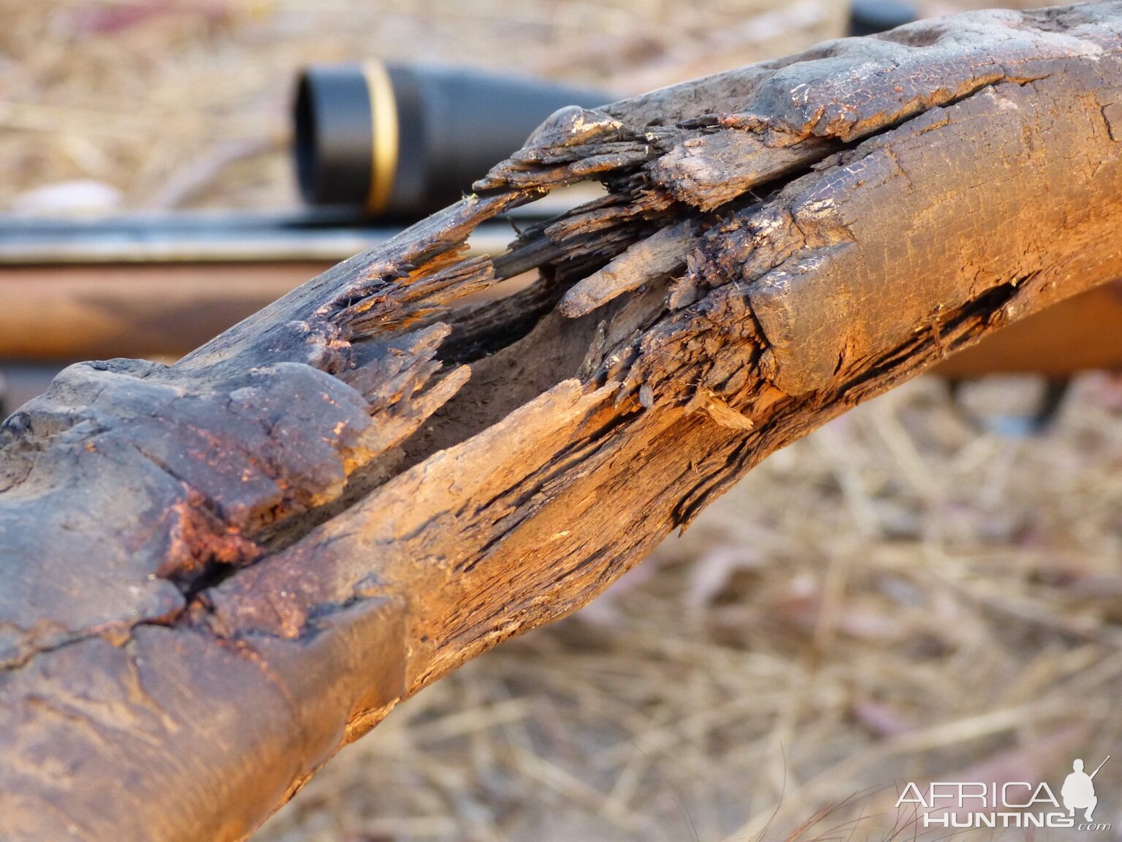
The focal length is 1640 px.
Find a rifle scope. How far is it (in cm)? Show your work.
Position in the image: (413, 131)
Edges: (294, 152), (611, 98)
Apparent size = sqrt((611 - 294)^2 + (152 - 98)^2) = 322 px
Physical size ≈ 10.5 cm
Depth = focal length * physical size / apparent size = 1640 * 10.5 / 322 = 53.5 cm
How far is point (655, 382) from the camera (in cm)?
31.9
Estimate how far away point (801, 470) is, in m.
0.680
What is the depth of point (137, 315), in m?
0.532
